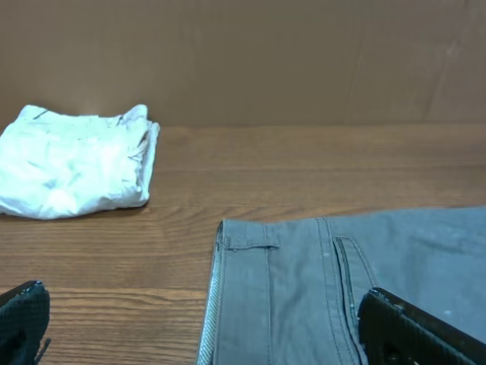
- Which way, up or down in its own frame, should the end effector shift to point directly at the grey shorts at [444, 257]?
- Down.
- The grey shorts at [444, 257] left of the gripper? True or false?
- False.
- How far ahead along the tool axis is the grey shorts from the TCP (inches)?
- 7.2 inches.
